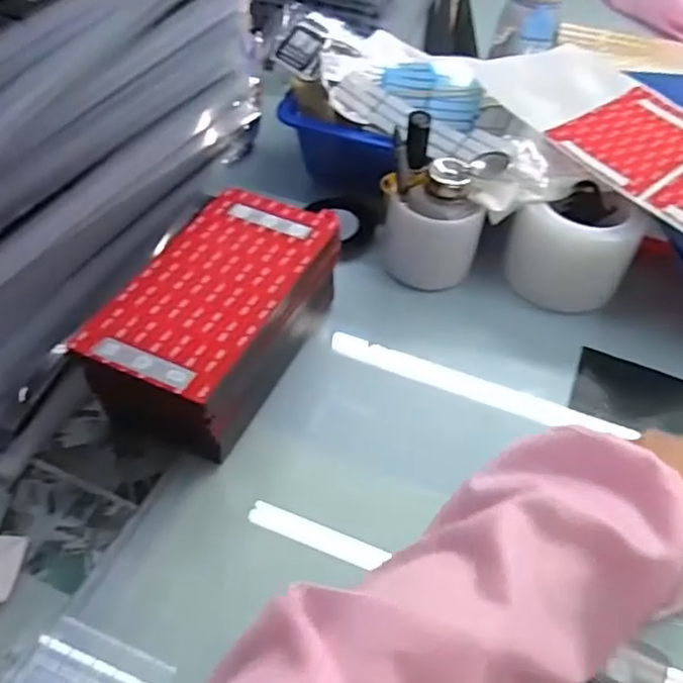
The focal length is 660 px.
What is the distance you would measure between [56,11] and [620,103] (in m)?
0.538

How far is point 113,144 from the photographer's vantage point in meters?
0.453

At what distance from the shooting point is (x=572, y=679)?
0.308 meters

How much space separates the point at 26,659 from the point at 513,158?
1.719 ft

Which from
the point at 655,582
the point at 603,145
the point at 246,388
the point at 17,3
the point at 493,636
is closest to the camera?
the point at 493,636

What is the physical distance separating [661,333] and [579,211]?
0.159 metres

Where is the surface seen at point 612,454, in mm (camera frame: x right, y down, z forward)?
(142, 59, 347)

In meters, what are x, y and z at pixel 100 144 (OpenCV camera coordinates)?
(-0.159, -0.130, 0.438)

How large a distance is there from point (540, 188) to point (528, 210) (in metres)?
0.021

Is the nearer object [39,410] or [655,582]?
[655,582]

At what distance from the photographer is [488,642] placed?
0.265 m

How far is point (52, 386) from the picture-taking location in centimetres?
47.6

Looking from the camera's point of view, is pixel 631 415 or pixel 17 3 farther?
pixel 631 415

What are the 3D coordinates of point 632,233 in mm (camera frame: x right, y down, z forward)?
(249, -92, 566)

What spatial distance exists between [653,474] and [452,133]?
1.252ft

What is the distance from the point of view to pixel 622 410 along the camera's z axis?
0.658 metres

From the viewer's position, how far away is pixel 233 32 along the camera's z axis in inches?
21.13

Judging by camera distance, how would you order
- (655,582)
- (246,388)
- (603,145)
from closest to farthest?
(655,582) < (246,388) < (603,145)

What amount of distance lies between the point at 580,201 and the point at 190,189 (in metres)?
0.353

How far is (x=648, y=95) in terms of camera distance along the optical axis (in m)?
0.692

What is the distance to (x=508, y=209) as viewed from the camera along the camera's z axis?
23.07 inches

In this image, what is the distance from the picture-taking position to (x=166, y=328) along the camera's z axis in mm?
430

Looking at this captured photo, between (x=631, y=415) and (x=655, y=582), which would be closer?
(x=655, y=582)
